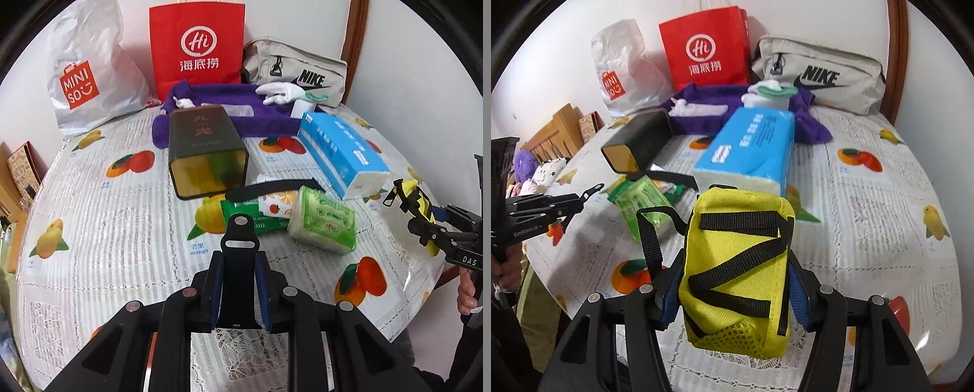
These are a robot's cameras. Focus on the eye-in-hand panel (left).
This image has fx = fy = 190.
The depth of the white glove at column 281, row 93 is 14 in.
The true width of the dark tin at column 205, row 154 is 3 in.
